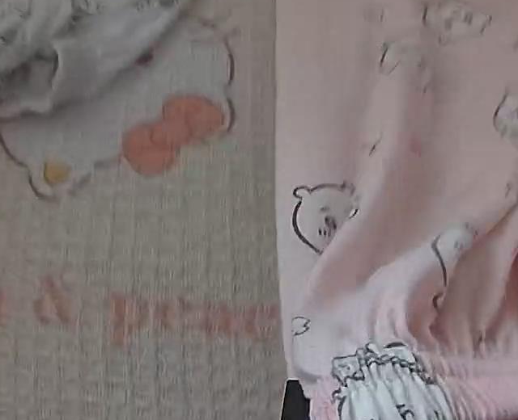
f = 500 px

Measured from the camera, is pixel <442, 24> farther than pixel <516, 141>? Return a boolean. true
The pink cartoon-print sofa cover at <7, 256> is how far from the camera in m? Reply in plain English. The estimated depth of the pink cartoon-print sofa cover at <7, 256> from the camera is 0.210 m.
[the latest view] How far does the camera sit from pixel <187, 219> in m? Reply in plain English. The distance between the lens and pixel <187, 219> is 0.214 m.
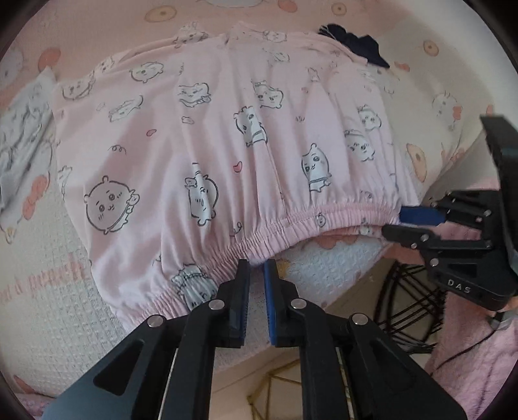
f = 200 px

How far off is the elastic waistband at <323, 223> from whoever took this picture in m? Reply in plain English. From the viewpoint of this photo, the elastic waistband at <323, 223> is 0.147 m away.
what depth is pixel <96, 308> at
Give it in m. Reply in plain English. The camera sees pixel <96, 308> at a depth of 0.103 m.
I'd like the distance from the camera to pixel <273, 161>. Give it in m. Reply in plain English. Pixel <273, 161> sits 0.153 m from the camera.
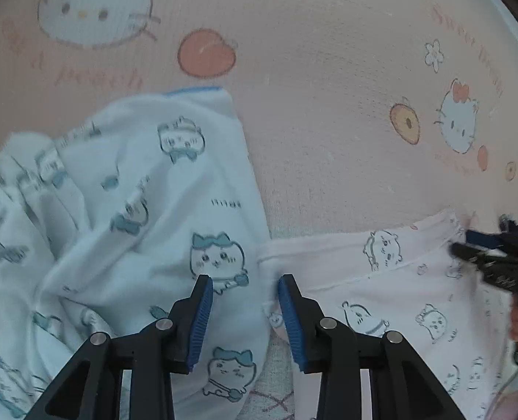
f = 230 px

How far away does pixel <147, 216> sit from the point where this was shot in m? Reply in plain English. Pixel <147, 216> sits 0.117 m from the camera.
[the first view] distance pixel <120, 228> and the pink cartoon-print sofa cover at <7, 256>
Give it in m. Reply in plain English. The estimated distance from the pink cartoon-print sofa cover at <7, 256> to pixel <120, 228> is 0.058 m.
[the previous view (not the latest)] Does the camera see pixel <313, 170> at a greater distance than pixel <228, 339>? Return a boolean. true
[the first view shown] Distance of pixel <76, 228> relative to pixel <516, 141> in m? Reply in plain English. The distance of pixel <516, 141> from pixel <76, 228> is about 0.203 m.
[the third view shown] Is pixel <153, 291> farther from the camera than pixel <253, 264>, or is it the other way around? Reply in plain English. Ranking pixel <153, 291> and pixel <253, 264> by depth, the farther comes out as pixel <253, 264>.
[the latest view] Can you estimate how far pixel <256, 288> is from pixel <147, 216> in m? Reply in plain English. The distance from pixel <147, 216> to pixel <256, 288> is 0.075 m.
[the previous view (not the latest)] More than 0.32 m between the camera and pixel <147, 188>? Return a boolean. false
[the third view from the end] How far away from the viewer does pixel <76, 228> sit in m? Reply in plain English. The distance between the camera and pixel <76, 228> comes out to 0.214 m.
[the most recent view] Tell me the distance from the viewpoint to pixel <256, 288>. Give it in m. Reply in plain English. Looking through the camera, pixel <256, 288> is about 0.124 m away.
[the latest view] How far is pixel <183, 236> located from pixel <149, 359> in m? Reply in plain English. The Euclidean distance from pixel <183, 236> to pixel <149, 359> measures 0.076 m.
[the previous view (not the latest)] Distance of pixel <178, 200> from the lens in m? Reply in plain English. From the look of it, pixel <178, 200> is 0.129 m from the camera.
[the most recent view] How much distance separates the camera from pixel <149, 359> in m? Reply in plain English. Seen from the camera, pixel <149, 359> lies at a depth of 0.053 m.
